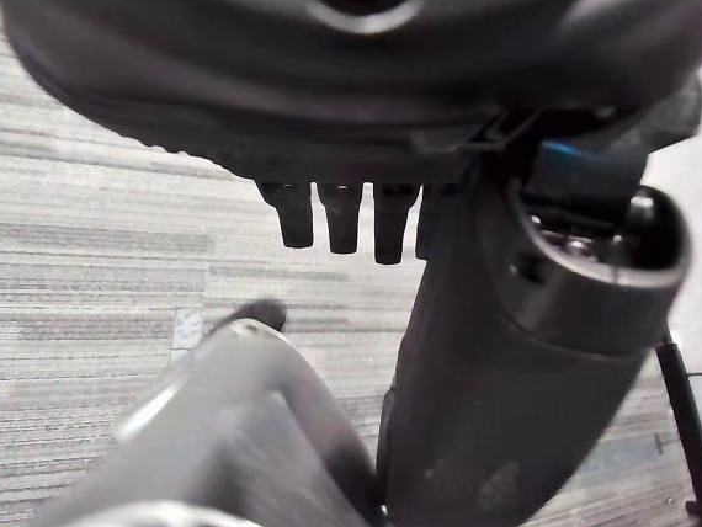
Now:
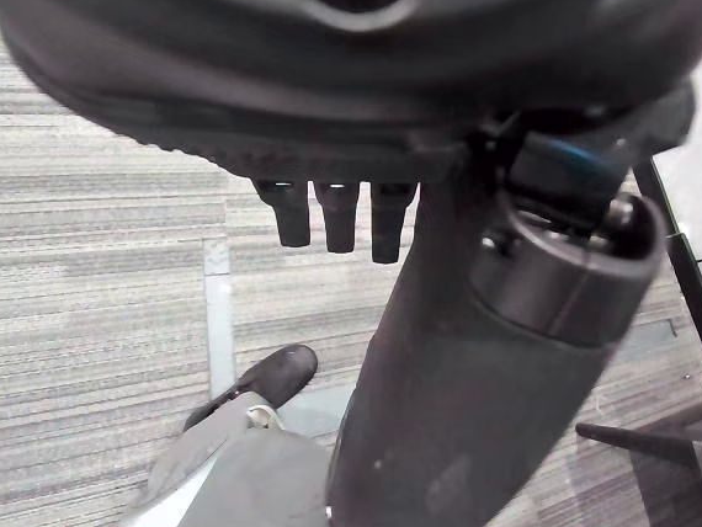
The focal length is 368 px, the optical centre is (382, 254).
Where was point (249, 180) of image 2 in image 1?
moved
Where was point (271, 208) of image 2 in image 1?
moved
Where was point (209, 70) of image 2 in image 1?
on the gripper
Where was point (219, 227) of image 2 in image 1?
moved
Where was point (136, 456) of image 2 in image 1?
out of view
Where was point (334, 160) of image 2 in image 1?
on the gripper
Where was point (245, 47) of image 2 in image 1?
on the gripper
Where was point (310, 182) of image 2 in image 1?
on the gripper
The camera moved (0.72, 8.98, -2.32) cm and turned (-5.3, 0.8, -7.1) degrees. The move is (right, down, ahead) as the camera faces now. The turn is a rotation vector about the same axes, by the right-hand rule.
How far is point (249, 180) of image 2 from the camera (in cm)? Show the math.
In image 1: it moved, so can't triangulate
Depth by eye ≈ 5.8 cm
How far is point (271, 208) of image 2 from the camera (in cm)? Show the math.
In image 1: it moved, so can't triangulate
Depth by eye ≈ 6.1 cm
